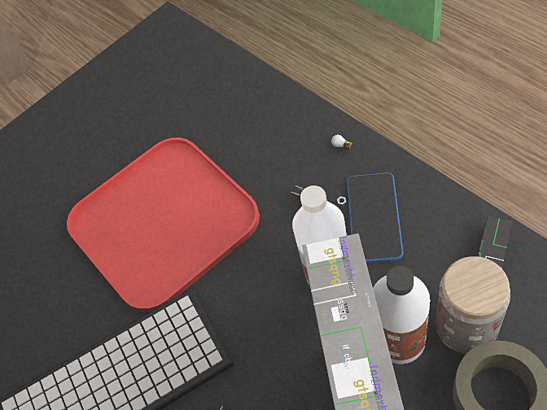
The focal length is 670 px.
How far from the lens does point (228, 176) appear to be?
105.2 centimetres

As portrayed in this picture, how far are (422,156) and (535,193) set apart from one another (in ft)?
1.052

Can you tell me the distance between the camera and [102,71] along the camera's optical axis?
4.061 feet

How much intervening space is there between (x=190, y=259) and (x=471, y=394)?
1.439 feet

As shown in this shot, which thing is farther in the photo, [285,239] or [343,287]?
[285,239]

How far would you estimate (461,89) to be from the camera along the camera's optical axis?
1.984m

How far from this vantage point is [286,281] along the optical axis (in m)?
0.955

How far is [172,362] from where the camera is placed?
0.900 metres

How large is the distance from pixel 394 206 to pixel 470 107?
3.547ft

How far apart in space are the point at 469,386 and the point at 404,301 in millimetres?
149

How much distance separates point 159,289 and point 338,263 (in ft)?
1.335

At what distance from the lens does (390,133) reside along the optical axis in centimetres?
194.1

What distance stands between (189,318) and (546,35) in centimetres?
162.6

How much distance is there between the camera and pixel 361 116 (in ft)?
6.526

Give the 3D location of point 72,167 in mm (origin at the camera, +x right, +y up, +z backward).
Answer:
(-336, 63, -1128)

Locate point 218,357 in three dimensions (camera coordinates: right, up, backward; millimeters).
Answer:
(-73, -203, -893)

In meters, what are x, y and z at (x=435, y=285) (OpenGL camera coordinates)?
(0.223, -0.112, -0.915)

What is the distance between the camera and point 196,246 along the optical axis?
39.60 inches

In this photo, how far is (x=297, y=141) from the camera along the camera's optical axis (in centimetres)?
108.3
